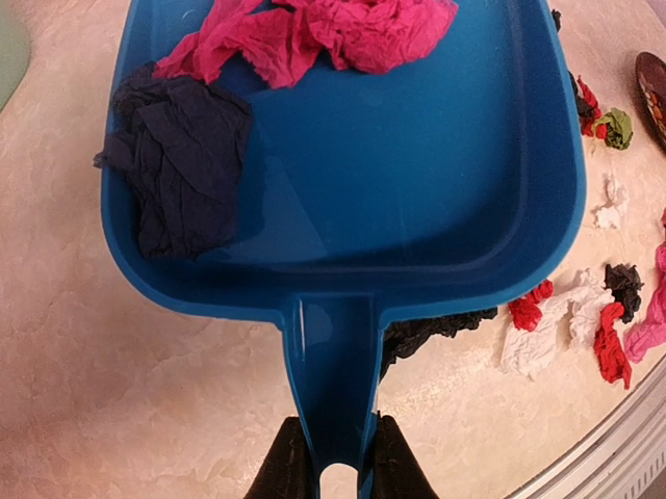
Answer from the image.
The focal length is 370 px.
(1) Do you think the dustpan handle located at (x=333, y=385) or pixel (x=91, y=151) is closer to the camera?
Solution: the dustpan handle located at (x=333, y=385)
(2) What is the distance between the dustpan handle located at (x=333, y=385) and pixel (x=59, y=395), measured point to point?
Solution: about 21.6 cm
(3) Roughly how far is pixel (x=573, y=195) from pixel (x=91, y=151) in the actual scene?
Solution: about 26.2 cm
(4) Is pixel (x=573, y=195) more in the foreground than pixel (x=276, y=204)?
Solution: yes
(5) i need the depth for pixel (x=307, y=263)
Solution: about 9.3 cm
(6) Depth to pixel (x=595, y=152), please.
Solution: about 26.2 cm
(7) How far does pixel (x=307, y=263) sit from pixel (x=595, y=152)?
Solution: about 30.7 cm
(8) Guess how far pixel (x=158, y=357) is from the lens.
Solution: about 19.4 cm
